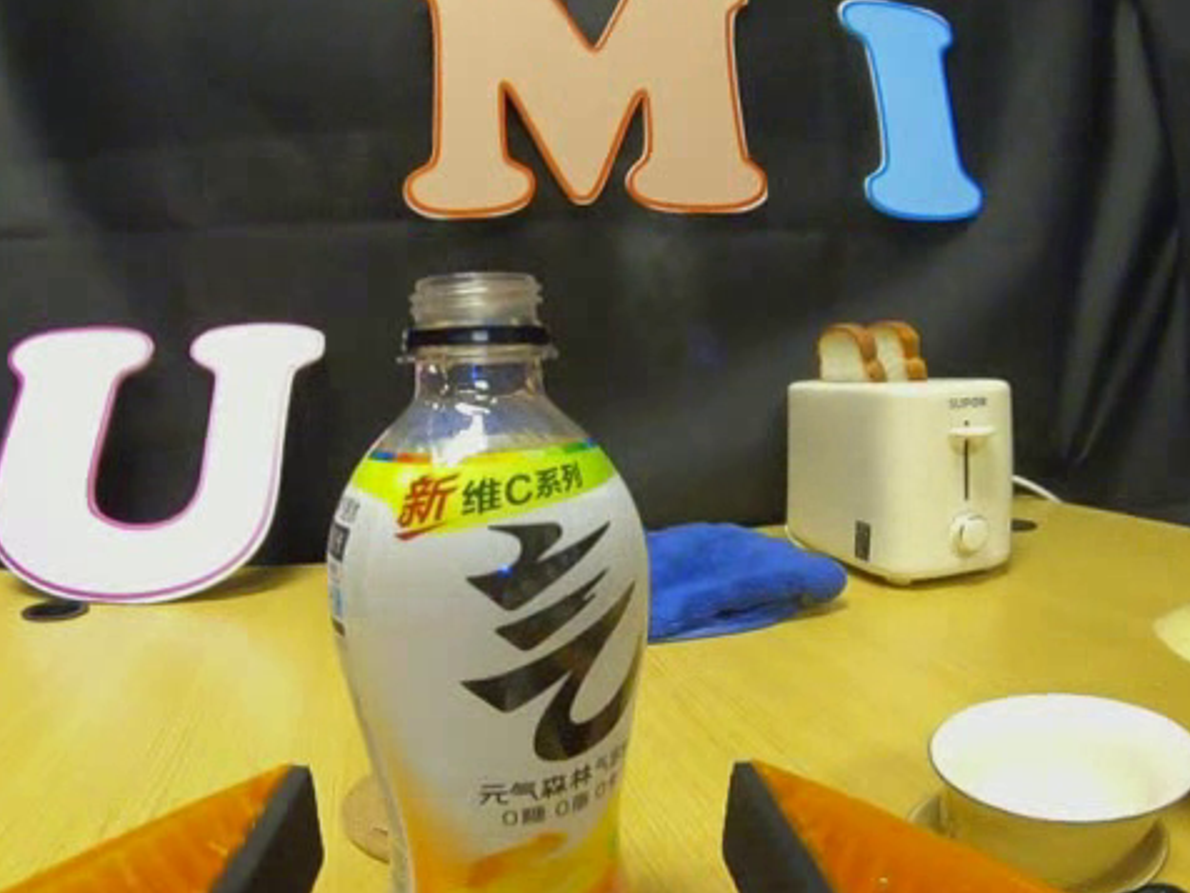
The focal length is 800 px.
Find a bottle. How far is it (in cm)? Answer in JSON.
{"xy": [488, 551], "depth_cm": 12.4}
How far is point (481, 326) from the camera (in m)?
0.145
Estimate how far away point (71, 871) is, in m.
0.089
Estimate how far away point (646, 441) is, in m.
0.737
